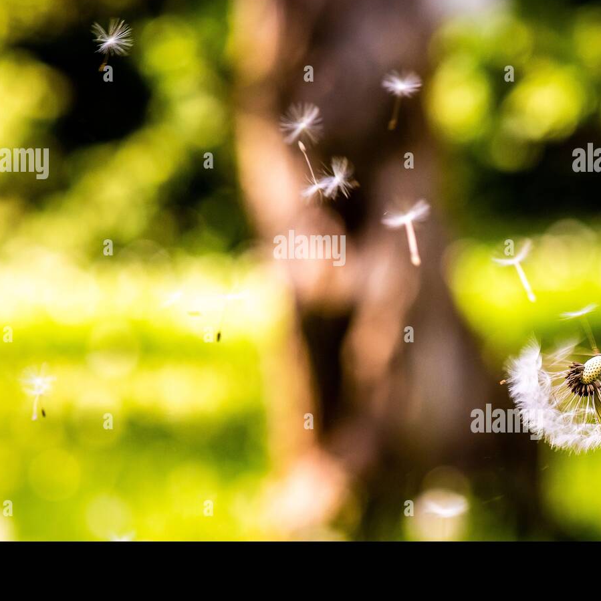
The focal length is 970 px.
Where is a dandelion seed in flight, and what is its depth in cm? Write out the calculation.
Position in the image: (408, 224)
Edge pixels: (410, 208), (412, 265)
Size in the image = sqrt((412 - 410)^2 + (265 - 208)^2) = 57 px
Real size ≈ 1.6 cm
Distance from the camera = focal length * real size / size in the image = 970 * 1.6 / 57 = 27.2 cm
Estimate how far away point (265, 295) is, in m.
0.281
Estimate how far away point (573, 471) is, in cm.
28.7
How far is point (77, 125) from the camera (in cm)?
31.4
